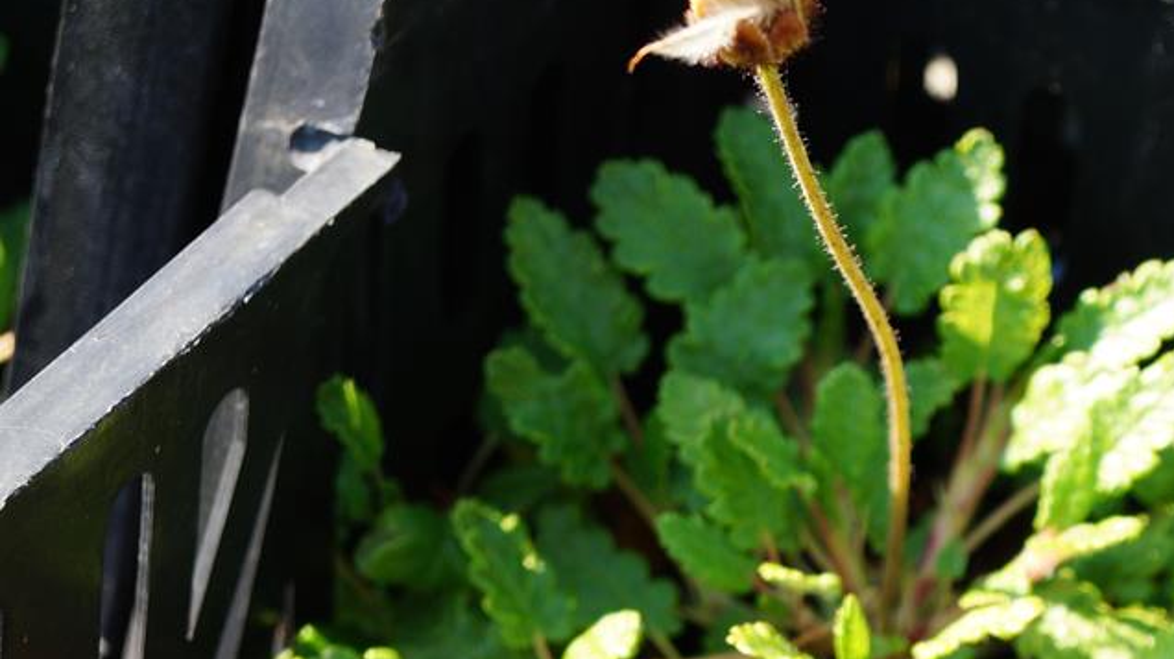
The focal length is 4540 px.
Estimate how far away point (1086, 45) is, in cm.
47.1
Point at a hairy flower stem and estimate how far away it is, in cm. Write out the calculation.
Position in the image: (870, 320)
Edge pixels: (768, 63), (894, 611)
Size in pixels = √((894 - 768)² + (611 - 63)²) = 562 px
True size ≈ 5.1 cm
Depth = focal length × true size / size in pixels = 4540 × 5.1 / 562 = 41.2 cm
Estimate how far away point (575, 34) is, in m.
0.47
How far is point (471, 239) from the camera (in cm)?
47.6
